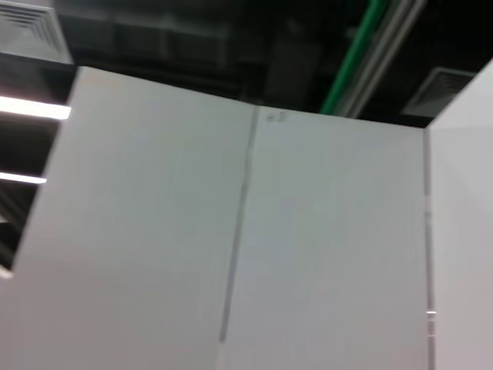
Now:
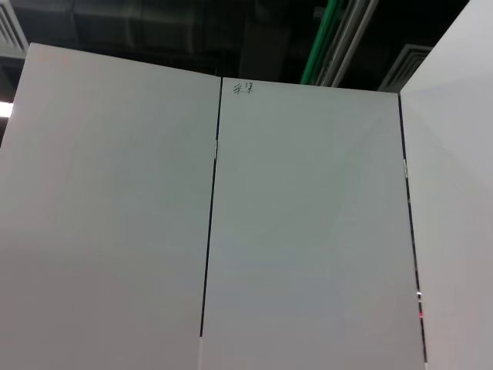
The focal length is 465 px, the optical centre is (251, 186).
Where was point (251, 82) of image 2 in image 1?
[284, 112]
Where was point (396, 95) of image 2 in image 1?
[421, 130]
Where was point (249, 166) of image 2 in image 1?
[278, 193]
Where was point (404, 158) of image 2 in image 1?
[427, 194]
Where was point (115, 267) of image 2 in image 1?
[149, 282]
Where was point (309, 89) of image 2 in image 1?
[338, 122]
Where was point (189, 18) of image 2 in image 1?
[223, 32]
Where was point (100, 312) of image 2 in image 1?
[134, 323]
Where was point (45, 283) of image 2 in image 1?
[86, 292]
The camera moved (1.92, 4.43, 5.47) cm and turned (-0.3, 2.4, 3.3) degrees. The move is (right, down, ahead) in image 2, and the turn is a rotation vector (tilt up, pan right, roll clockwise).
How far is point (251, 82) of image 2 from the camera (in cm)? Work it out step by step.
Match in image 1: (284, 112)
Lens distortion: small
Without the rotation = (284, 112) rotated by (0.3, -2.4, -3.3) degrees = (260, 108)
Parallax in y = 108 - 82 = 26 px
Pixels from centre = 108 - 186 = -78 px
Depth = (focal length * move down - pixels from centre * move ahead) / parallax = (465 * 4.43 - (-78) * 5.47) / 26 = (2059.95 - (-426.66)) / 26 = 2486.61 / 26 = 95.6 cm
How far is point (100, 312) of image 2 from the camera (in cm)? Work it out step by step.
Match in image 1: (134, 323)
Lens distortion: small
Without the rotation = (134, 323) rotated by (0.3, -2.4, -3.3) degrees = (121, 329)
Parallax in x = 121 - 100 = 21 px
Pixels from centre = 121 - 251 = -130 px
Depth = (focal length * move right - pixels from centre * move ahead) / parallax = (465 * 1.92 - (-130) * 5.47) / 21 = (892.8 - (-711.1)) / 21 = 1603.9 / 21 = 76.4 cm
